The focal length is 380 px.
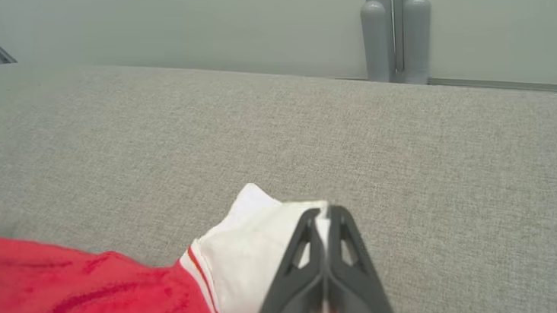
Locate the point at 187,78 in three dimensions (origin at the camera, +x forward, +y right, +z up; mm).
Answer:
(381, -89, 75)

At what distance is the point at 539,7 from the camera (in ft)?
1.467

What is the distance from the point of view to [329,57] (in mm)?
634

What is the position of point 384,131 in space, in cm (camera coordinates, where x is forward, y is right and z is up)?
(26.9, 7.7, 1.8)

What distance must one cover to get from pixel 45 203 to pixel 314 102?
0.240 m

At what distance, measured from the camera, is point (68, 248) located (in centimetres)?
26.8

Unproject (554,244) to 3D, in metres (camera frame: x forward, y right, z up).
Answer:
(0.189, 0.151, -0.048)

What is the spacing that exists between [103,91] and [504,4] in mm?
482

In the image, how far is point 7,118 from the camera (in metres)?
0.426

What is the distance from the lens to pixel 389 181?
24.0 cm

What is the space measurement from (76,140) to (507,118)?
14.29 inches

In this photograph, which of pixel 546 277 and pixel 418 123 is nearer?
pixel 546 277

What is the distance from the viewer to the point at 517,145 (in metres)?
0.232

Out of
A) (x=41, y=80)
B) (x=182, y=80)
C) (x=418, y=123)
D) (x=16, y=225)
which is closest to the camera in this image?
(x=418, y=123)

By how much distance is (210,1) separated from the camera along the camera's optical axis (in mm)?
624

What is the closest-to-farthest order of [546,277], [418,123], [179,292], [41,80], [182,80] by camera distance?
1. [546,277]
2. [179,292]
3. [418,123]
4. [182,80]
5. [41,80]

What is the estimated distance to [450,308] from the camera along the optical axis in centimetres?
18.5

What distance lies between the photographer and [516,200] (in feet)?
0.684

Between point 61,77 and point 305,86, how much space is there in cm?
29.8

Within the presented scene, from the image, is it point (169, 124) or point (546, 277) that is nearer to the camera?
point (546, 277)

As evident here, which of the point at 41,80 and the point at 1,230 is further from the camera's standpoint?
the point at 41,80

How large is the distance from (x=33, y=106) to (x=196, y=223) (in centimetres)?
28.3

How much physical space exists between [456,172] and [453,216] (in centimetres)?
3.3
